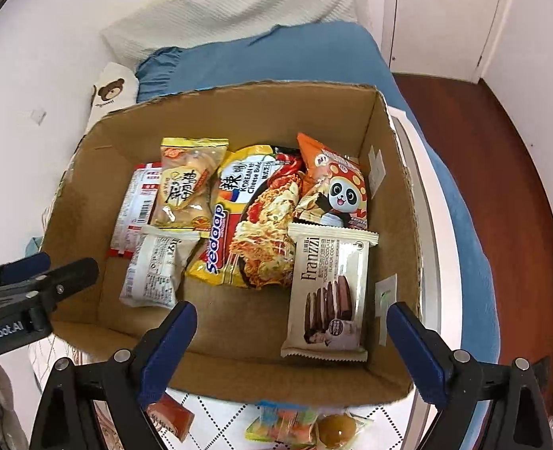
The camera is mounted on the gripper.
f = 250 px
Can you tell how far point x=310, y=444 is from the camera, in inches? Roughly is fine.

7 in

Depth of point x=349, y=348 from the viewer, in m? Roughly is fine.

0.18 m

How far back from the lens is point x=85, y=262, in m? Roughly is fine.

0.12 m

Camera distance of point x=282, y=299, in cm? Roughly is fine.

23 cm

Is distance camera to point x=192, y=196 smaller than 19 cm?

No

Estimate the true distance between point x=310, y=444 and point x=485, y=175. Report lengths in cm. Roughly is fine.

151 cm

